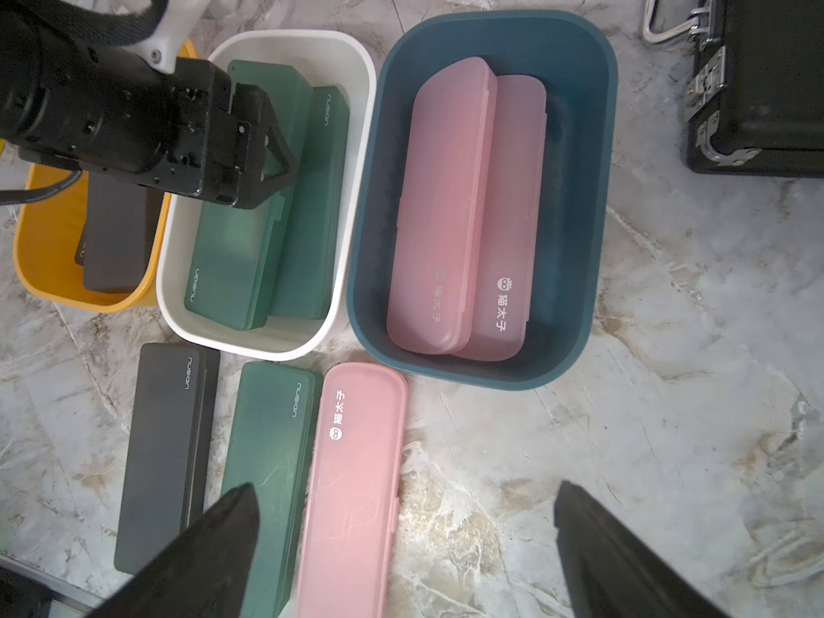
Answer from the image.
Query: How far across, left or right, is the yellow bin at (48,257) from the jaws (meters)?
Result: 0.352 to the left
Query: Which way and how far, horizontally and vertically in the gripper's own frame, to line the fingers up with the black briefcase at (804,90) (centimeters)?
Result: 23.4 to the right / 10.3 up
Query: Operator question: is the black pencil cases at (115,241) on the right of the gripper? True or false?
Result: false
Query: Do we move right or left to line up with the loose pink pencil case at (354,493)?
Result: left
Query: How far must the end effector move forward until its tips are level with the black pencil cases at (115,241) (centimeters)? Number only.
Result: 24.1
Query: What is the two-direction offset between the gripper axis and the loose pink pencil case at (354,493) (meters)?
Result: 0.045 to the left / 0.168 down
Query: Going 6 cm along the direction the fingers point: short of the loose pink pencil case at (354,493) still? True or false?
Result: true
